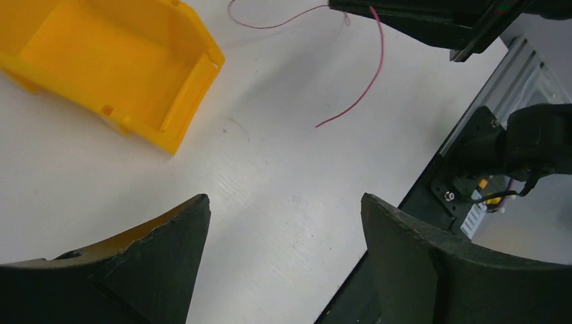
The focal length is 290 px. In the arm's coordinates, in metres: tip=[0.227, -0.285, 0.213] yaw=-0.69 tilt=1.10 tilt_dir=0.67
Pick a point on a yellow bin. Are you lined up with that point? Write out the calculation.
Yellow bin: at (124, 54)
Spot straight below the gripper: (224, 210)
Error right in the image ≈ -0.113 m
Error up in the image ≈ 0.161 m
Image right, in the arm's axes = (cos(yaw), sin(yaw)) = (cos(-0.69), sin(-0.69)) = (0.771, -0.637)
Image up, in the arm's axes = (-sin(yaw), cos(yaw)) = (0.637, 0.771)
Move = error right × image right + error up × image up = -0.113 × (0.771, -0.637) + 0.161 × (0.637, 0.771) = (0.015, 0.196) m
Goal = tip + move = (0.227, -0.285) + (0.015, 0.196) = (0.242, -0.089) m
Length of the move = √(0.015² + 0.196²) = 0.197 m
Lined up (within 0.02 m)? 0.197 ≥ 0.02, so no
